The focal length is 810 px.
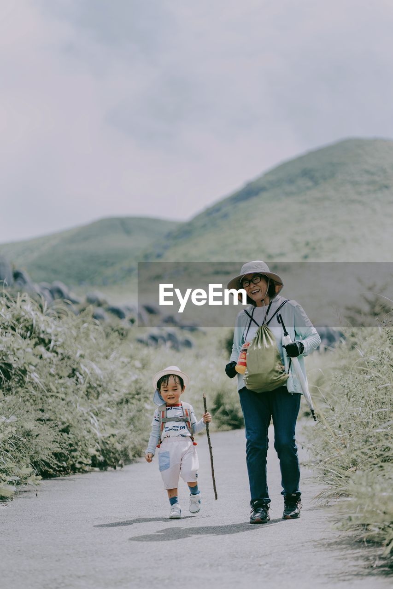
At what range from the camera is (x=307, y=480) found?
884cm

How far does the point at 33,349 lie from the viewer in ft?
34.4

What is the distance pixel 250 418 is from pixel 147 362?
9.36 metres

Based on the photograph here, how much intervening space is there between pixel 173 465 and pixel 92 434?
3690mm

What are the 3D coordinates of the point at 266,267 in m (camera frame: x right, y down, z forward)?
(0.57, -0.22, 6.66)

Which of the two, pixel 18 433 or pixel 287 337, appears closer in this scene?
pixel 287 337

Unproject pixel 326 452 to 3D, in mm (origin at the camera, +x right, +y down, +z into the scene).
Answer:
(1271, 1543, 7965)

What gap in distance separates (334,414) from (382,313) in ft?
6.39

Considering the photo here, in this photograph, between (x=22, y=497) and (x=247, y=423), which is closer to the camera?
(x=247, y=423)

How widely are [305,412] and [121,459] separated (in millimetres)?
8184

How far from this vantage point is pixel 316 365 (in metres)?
20.3

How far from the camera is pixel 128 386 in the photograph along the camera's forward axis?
41.7 feet

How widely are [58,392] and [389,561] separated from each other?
6.33 meters

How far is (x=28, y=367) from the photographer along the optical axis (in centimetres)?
995

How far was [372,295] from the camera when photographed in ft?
49.3

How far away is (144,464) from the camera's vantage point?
11633 mm

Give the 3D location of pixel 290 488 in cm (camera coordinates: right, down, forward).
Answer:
(73, 153, 640)

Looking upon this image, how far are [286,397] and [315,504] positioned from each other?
1310mm

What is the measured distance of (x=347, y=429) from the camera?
7133mm

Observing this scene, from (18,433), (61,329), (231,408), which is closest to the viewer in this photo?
(18,433)

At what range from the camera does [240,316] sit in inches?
265

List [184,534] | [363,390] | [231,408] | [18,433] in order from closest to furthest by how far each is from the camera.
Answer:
[184,534], [363,390], [18,433], [231,408]

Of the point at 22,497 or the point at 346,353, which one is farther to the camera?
the point at 346,353
